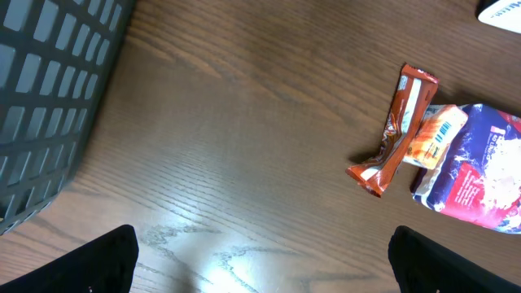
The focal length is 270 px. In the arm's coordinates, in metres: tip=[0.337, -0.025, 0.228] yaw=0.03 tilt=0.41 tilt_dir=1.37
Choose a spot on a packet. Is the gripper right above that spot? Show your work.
Packet: pixel (373, 173)
Where the gripper would land: (242, 161)
Gap right in the image ≈ 0.155 m
Gap up in the image ≈ -0.010 m
Image right, in the arm's axes = (cos(yaw), sin(yaw)) = (cos(0.03), sin(0.03)) = (1.000, 0.030)
Image up, in the arm's axes = (-sin(yaw), cos(yaw)) = (-0.030, 1.000)
Move = gap right · image right + gap up · image up = 0.155 · (1.000, 0.030) + (-0.010) · (-0.030, 1.000) = (0.155, -0.005) m
Goal = tip + move = (0.337, -0.025) + (0.155, -0.005) = (0.492, -0.030) m
Length of the move = √(0.155² + (-0.005)²) = 0.155 m
Lined up (within 0.02 m)? 0.155 ≥ 0.02, so no
